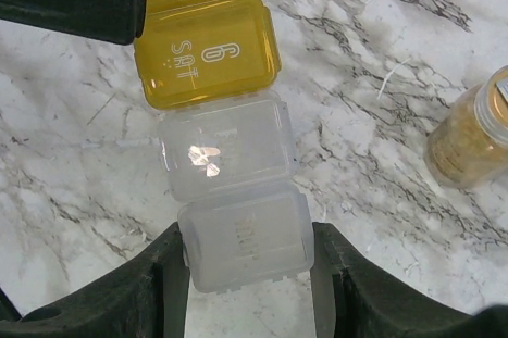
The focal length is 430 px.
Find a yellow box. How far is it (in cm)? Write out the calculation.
Location: (210, 50)
Edge pixels: (137, 65), (275, 37)
Apparent size = sqrt((275 - 137)^2 + (65 - 37)^2) = 141 px
Real size ≈ 4.1 cm
Distance from the camera = focal length * real size / apparent size = 430 * 4.1 / 141 = 12.5 cm
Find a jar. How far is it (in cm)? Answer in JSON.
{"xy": [500, 120], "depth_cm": 20.4}
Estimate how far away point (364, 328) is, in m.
0.073
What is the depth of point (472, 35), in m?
0.316
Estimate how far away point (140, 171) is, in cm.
31.2
